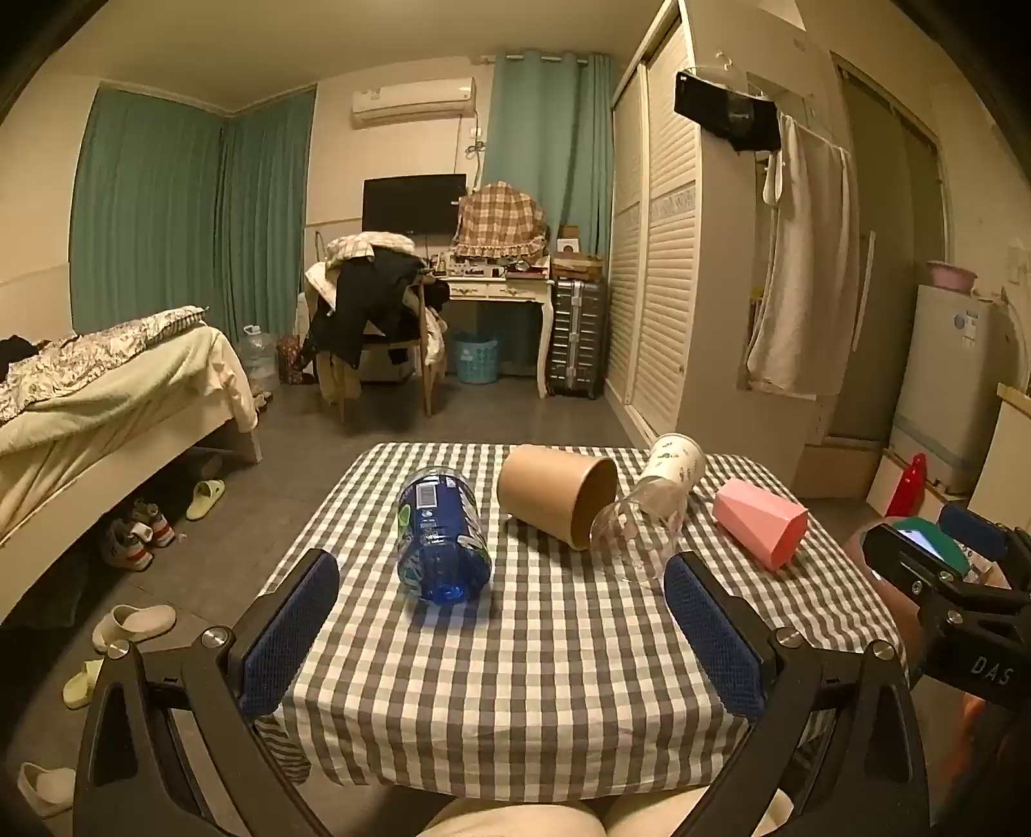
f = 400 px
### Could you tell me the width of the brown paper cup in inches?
Approximately 3 inches.

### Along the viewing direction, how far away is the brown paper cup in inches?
Approximately 13 inches.

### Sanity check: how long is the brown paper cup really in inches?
Approximately 4 inches.

